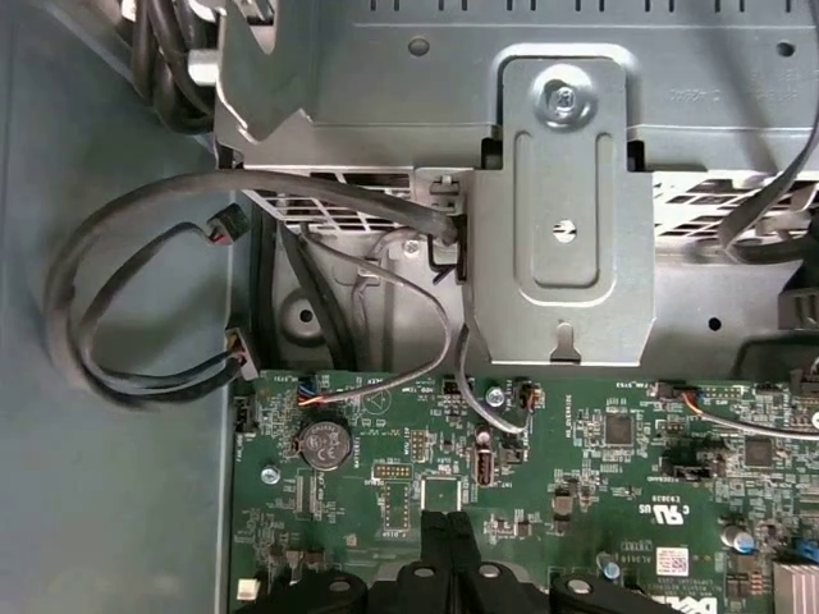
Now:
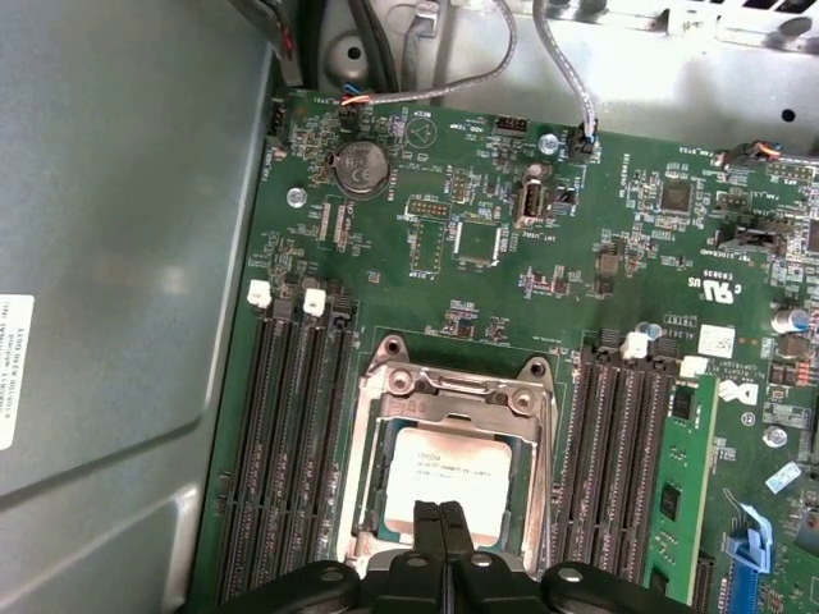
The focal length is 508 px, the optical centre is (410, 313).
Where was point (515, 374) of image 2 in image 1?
out of view
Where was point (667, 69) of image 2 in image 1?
hidden
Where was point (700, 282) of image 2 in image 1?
[650, 507]
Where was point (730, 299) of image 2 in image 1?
[680, 520]
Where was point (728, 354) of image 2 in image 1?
[685, 573]
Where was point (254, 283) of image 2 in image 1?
[242, 582]
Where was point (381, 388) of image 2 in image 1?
out of view
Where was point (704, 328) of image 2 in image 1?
[659, 550]
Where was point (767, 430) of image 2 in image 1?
out of view
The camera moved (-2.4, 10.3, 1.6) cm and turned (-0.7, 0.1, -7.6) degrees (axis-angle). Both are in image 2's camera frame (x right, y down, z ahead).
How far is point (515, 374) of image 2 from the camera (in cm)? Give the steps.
Same point in image 1: out of view, so can't triangulate
Depth ≈ 19.4 cm
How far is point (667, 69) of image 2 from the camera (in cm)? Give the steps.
Same point in image 1: hidden, so can't triangulate
Depth ≈ 21.3 cm
